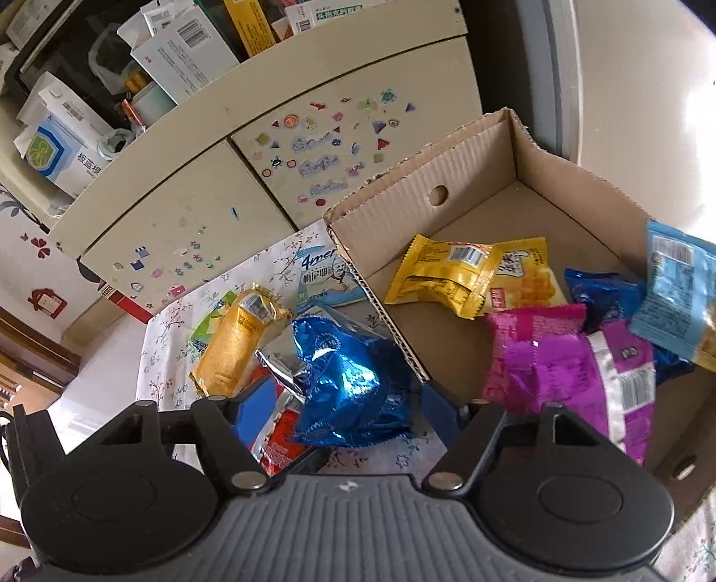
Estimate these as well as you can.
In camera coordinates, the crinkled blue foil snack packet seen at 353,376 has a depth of 181 mm.
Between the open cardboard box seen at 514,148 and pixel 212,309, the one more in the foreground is the open cardboard box seen at 514,148.
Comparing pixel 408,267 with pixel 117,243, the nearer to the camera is pixel 408,267.
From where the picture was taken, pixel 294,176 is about 339 mm away.
